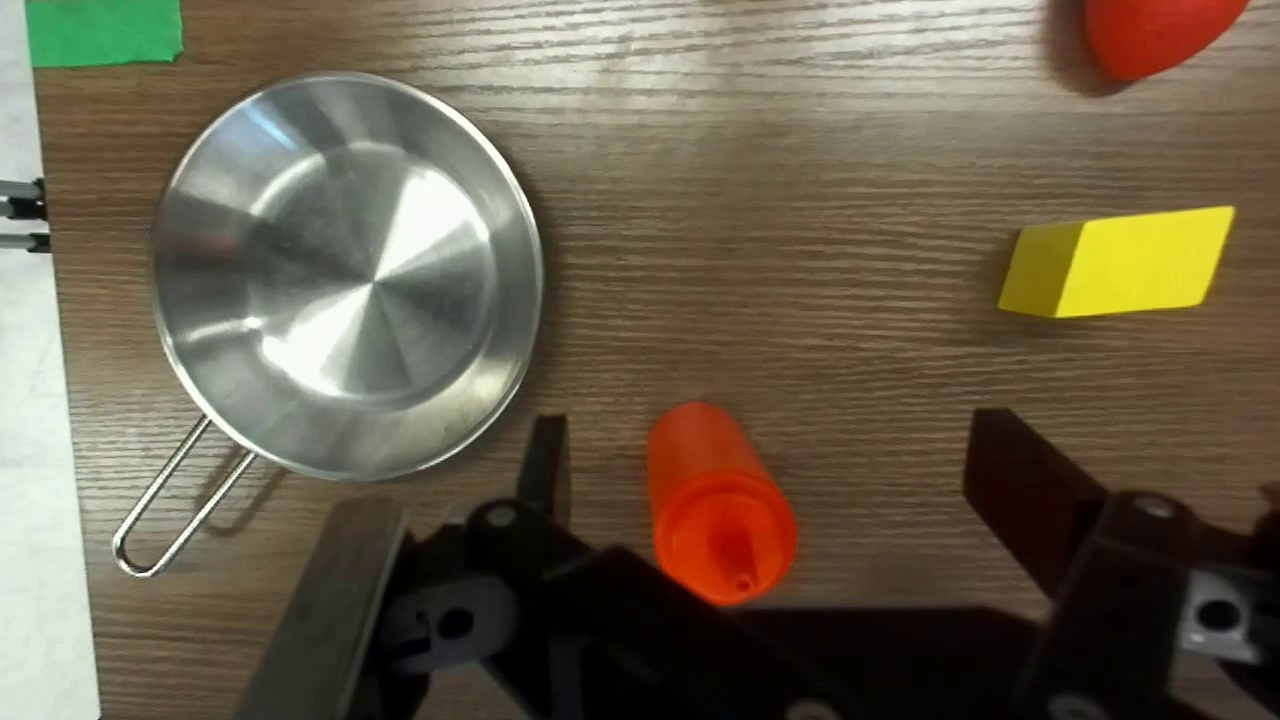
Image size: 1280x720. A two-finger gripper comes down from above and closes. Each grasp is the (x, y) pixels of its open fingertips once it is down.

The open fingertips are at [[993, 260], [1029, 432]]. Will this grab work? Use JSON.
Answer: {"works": false, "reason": "slips"}

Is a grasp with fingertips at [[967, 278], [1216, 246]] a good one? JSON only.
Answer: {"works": true}

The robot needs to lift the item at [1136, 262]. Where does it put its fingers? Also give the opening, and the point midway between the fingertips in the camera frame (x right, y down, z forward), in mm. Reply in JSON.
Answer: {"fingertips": [[1085, 188], [1088, 337]], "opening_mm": 51, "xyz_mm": [152, -33, 250]}

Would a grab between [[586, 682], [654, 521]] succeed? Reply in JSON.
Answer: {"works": false, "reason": "finger_hits_object"}

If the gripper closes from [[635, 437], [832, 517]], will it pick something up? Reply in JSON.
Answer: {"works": true}

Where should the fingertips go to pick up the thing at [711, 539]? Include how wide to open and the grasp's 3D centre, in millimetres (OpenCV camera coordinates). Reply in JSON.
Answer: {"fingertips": [[674, 564], [754, 417]], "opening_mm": 51, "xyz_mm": [21, 38, 215]}

